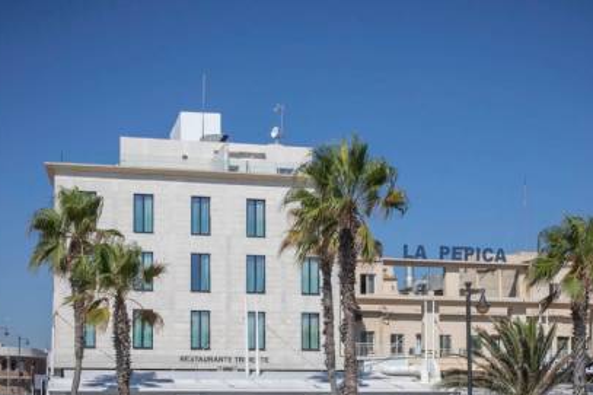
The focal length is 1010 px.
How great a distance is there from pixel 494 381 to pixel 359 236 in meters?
10.5

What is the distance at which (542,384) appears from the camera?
38.9 metres

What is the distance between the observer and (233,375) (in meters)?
44.5

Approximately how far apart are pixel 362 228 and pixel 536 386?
11.3 meters

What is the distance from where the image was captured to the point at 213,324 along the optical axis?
47.6 meters

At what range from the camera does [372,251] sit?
108 ft

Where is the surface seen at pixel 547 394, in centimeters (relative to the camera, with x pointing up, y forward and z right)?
(-820, 4150, 1046)

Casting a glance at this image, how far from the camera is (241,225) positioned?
48.9 m

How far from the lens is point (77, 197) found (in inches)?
1427

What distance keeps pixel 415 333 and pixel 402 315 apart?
4.21ft

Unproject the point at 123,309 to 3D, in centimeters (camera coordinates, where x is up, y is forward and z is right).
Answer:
(-372, 3334, -574)

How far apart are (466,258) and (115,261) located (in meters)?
31.9

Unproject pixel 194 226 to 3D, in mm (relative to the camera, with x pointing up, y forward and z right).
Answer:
(-1397, 48228, -4870)

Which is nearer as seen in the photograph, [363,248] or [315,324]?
[363,248]

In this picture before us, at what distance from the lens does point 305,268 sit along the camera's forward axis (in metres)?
49.6

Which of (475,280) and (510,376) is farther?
(475,280)

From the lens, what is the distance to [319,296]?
162 feet

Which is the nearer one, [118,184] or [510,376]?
[510,376]

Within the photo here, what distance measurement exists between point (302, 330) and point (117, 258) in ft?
59.0

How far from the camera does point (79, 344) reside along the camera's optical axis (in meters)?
35.1

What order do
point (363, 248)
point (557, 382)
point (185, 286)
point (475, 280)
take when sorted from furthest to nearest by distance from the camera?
1. point (475, 280)
2. point (185, 286)
3. point (557, 382)
4. point (363, 248)

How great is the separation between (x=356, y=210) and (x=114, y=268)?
8.06 metres

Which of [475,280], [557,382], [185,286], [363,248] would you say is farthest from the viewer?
[475,280]
